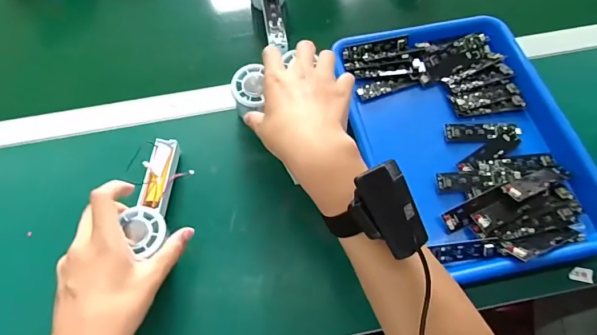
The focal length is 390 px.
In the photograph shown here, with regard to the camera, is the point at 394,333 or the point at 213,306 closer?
the point at 394,333

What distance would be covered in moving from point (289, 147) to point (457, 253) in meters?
0.228

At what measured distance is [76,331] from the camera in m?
0.320

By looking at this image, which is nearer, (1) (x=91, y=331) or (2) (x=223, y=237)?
(1) (x=91, y=331)

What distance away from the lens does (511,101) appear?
519 mm

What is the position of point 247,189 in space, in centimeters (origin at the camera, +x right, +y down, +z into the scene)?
(-6.3, 2.6, 47.7)

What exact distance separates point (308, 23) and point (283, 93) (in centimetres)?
94.0

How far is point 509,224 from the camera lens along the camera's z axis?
442mm

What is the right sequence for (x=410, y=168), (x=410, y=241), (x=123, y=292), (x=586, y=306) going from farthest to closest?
(x=586, y=306)
(x=410, y=168)
(x=123, y=292)
(x=410, y=241)

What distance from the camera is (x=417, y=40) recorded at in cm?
54.2

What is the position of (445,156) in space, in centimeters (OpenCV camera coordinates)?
(17.8, -1.5, 48.7)

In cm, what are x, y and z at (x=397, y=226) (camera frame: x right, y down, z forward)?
(7.3, 4.3, 29.6)

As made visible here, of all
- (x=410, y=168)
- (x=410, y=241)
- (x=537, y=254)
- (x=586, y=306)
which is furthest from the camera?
(x=586, y=306)

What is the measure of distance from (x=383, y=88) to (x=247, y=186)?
223mm

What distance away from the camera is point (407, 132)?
0.508 metres

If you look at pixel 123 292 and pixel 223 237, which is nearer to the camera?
pixel 123 292

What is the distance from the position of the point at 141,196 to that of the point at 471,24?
0.488 m

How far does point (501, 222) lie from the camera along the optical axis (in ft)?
1.436

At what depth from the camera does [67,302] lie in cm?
33.3

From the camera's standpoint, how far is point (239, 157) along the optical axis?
491 millimetres

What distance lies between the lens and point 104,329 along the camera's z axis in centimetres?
32.8

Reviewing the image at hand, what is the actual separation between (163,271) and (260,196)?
144mm

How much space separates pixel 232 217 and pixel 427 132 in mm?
266
